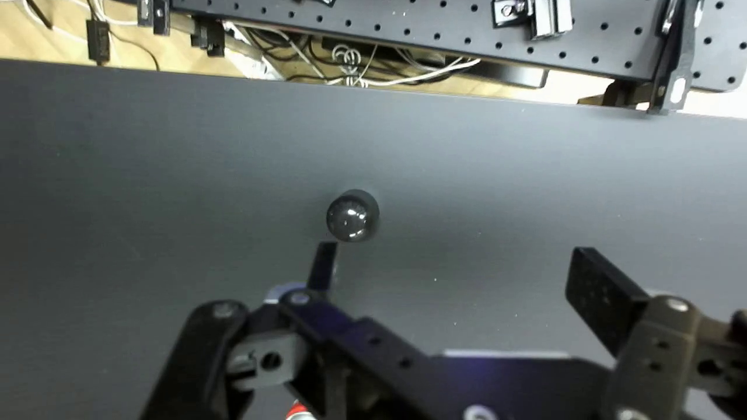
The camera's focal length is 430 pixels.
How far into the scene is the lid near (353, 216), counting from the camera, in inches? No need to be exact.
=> 18 inches.
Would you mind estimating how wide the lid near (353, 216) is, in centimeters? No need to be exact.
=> 6 centimeters.
